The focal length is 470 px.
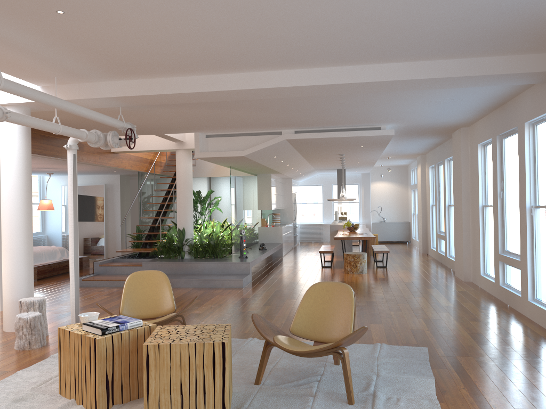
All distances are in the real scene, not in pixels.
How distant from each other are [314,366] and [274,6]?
2.91m

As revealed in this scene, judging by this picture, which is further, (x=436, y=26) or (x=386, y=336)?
(x=386, y=336)

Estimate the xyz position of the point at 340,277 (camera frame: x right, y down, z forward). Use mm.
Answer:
(1295, 1396, 9004)

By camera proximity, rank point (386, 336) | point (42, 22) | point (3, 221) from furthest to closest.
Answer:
point (3, 221), point (386, 336), point (42, 22)

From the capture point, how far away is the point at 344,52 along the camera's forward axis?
434 centimetres

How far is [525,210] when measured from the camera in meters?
5.68

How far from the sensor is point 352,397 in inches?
130

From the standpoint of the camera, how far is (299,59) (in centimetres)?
452

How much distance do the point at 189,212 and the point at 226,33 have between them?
609 centimetres

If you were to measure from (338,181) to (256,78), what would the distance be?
411 inches

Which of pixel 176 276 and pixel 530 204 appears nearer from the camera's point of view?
pixel 530 204

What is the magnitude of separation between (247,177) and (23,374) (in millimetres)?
8249

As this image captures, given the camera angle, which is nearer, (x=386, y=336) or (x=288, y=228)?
(x=386, y=336)

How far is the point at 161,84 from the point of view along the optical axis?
5088 millimetres

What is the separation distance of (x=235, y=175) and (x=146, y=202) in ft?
8.48

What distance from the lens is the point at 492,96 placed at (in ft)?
19.3

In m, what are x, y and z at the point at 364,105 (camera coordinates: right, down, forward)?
(1.21, -1.31, 6.24)

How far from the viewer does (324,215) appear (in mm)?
17828

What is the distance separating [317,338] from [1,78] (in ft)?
10.7

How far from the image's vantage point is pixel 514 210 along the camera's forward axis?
627 cm

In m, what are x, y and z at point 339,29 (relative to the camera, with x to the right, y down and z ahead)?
(0.53, -1.40, 3.77)

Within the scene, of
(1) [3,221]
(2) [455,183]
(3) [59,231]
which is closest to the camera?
(1) [3,221]

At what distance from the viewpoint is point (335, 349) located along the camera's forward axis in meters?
3.40
